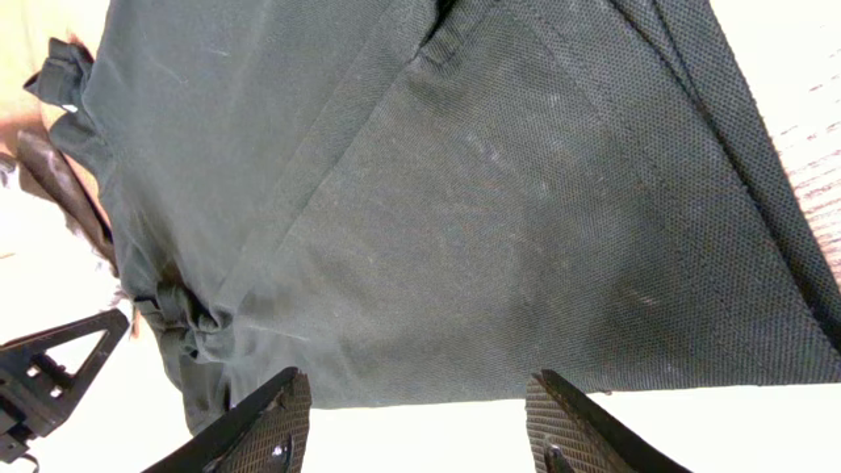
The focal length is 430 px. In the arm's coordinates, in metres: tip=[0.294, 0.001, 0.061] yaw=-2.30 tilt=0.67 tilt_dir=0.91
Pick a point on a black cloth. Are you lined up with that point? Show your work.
Black cloth: pixel (448, 196)
Going straight down, the gripper lands at: (548, 264)
Error right in the image ≈ -0.042 m
Error up in the image ≈ 0.014 m
Image right, in the arm's axes = (cos(yaw), sin(yaw)) = (cos(-2.30), sin(-2.30)) = (-0.666, -0.746)
Image up, in the arm's axes = (-sin(yaw), cos(yaw)) = (0.746, -0.666)
Move = error right × image right + error up × image up = -0.042 × (-0.666, -0.746) + 0.014 × (0.746, -0.666) = (0.038, 0.022) m
New position = tip + move = (0.294, 0.001) + (0.038, 0.022) = (0.332, 0.023) m
Distance to move = √(0.038² + 0.022²) = 0.044 m
Lined up (within 0.02 m)? 0.044 ≥ 0.02, so no
